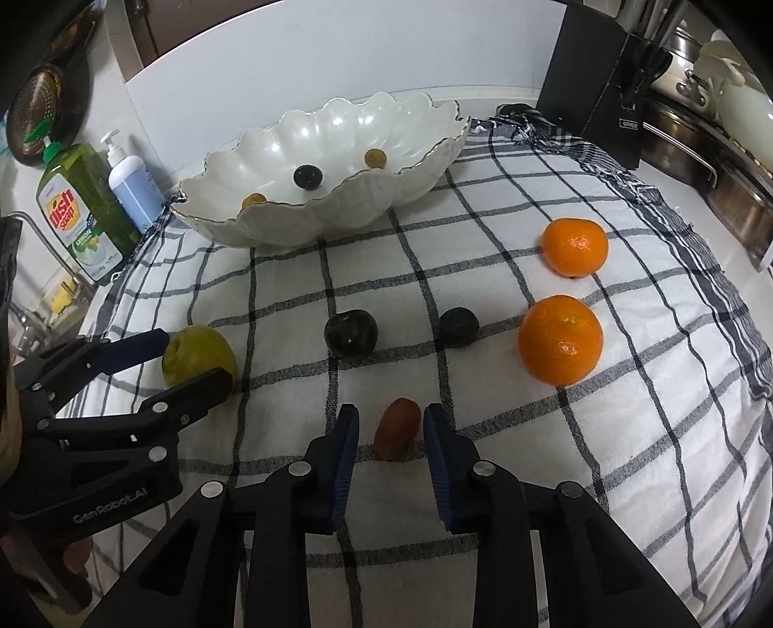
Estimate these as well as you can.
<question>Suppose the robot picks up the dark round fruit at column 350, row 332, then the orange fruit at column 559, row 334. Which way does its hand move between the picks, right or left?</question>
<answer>right</answer>
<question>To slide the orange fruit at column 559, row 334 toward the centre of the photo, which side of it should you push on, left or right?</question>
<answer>right</answer>
